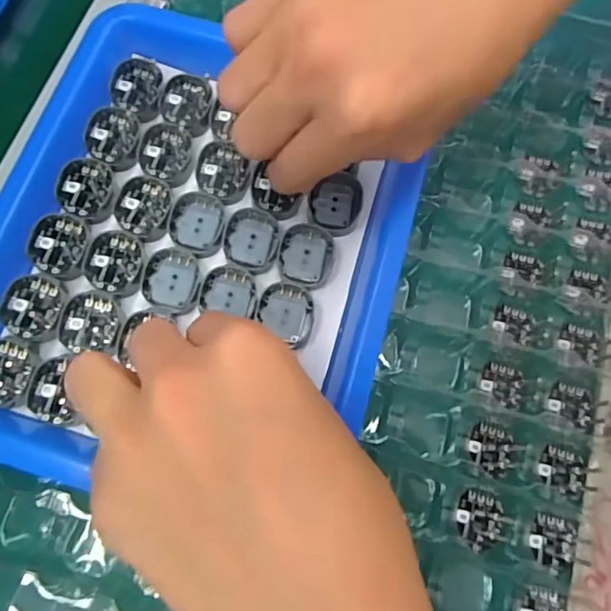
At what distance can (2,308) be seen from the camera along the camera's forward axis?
0.674 ft

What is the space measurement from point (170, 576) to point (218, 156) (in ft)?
0.590

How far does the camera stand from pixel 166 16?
0.789 feet

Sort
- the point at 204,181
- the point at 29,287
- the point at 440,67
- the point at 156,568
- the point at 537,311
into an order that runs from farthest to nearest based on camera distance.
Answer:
the point at 537,311
the point at 204,181
the point at 29,287
the point at 440,67
the point at 156,568

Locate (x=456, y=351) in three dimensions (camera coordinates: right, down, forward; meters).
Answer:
(0.073, 0.023, 0.252)

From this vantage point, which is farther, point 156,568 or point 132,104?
point 132,104

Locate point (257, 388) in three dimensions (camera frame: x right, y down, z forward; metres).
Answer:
(-0.013, 0.021, 0.129)

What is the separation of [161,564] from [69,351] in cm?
11.6

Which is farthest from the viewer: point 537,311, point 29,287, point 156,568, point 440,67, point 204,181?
point 537,311

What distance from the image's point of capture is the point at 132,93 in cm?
24.1

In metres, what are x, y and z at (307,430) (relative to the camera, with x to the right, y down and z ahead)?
(0.000, 0.032, 0.129)

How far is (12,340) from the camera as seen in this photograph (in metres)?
0.202

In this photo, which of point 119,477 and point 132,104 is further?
point 132,104

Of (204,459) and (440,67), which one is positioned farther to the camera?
(440,67)

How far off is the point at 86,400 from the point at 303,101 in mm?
116

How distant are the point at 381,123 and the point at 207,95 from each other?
11.8cm

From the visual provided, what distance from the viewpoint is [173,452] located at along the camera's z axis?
12.3 cm

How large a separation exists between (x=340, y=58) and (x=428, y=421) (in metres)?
0.166

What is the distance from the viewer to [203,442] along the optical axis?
0.399ft

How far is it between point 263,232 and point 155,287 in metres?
0.055

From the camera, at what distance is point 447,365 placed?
25.2 cm

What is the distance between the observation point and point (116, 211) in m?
0.225

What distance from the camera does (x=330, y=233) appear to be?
232mm
